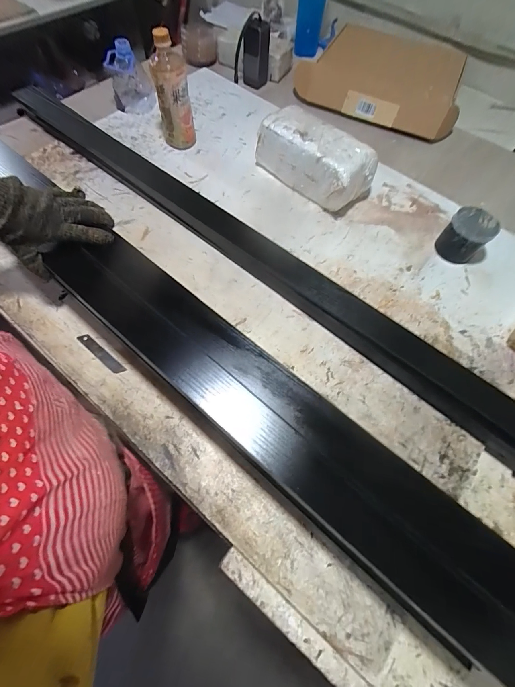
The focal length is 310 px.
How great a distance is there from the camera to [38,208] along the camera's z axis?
436mm

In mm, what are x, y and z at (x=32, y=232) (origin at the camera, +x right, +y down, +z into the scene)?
(-316, -157, 431)

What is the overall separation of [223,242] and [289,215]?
0.620 ft

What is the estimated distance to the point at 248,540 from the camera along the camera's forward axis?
0.40 metres

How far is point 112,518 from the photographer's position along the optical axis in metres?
0.24

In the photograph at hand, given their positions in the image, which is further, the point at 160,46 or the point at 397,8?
the point at 397,8

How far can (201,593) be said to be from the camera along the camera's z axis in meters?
1.17

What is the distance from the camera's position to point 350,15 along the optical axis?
1136mm

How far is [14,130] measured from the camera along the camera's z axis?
2.498 ft

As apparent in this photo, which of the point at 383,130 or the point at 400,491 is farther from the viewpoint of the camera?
the point at 383,130

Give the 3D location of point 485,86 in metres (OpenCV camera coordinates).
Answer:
(0.711, -0.801, 0.955)

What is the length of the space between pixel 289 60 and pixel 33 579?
124.9cm

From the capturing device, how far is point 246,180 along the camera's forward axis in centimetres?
73.0

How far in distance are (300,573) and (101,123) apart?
1082mm

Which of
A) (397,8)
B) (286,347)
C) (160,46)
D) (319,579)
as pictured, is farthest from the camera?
(397,8)

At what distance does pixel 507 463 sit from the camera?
18.89 inches

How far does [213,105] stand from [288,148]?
0.39 meters

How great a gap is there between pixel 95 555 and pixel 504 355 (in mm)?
662

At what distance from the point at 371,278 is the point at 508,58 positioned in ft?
2.93

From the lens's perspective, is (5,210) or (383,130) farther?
(383,130)

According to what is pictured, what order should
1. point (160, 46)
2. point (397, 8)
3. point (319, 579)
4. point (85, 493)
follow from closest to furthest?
point (85, 493) < point (319, 579) < point (160, 46) < point (397, 8)

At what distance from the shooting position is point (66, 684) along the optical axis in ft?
0.50

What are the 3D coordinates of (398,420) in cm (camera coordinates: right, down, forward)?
(22.0, 12.0, 48.0)
